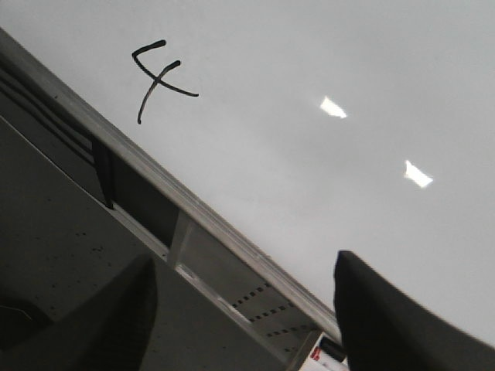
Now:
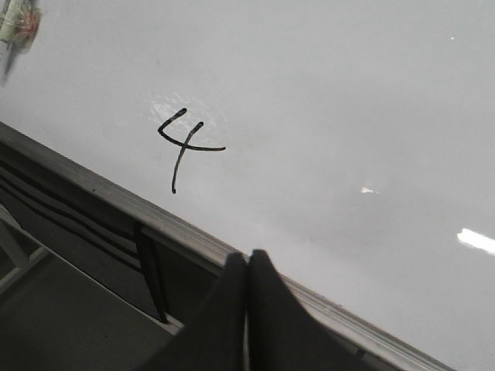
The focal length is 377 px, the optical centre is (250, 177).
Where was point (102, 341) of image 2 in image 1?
[45, 202]
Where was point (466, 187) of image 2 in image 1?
[399, 194]
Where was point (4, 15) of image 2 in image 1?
out of view
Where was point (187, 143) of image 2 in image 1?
[160, 78]
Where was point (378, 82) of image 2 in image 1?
[358, 79]
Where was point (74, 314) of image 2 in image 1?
[18, 172]
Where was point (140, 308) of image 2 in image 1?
[88, 191]
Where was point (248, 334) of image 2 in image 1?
on the gripper
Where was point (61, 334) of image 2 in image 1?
[3, 188]
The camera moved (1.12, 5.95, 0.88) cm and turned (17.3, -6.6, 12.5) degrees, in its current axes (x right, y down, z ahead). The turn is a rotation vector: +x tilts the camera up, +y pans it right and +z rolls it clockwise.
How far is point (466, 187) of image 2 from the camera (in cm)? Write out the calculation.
In image 1: (399, 194)
Lens distortion: small
Without the rotation = (399, 194) rotated by (-17.3, 6.6, -12.5) degrees = (474, 274)
Disparity in y = 274 − 187 = 87 px
Pixels from centre = 274 − 177 = 97 px
Depth = (focal length × move down − pixels from centre × move ahead) / disparity = (377 × 5.95 − 97 × 0.88) / 87 = (2243.15 − 85.36) / 87 = 2157.79 / 87 = 24.8 cm
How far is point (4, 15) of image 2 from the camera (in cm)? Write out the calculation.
In image 1: out of view, so can't triangulate
Depth by eye ≈ 37.5 cm
